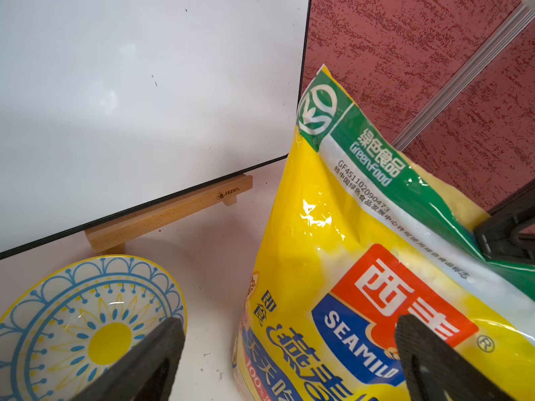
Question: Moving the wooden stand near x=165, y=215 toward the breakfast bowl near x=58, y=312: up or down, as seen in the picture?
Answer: down

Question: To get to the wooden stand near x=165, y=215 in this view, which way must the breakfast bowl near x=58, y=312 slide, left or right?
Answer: right

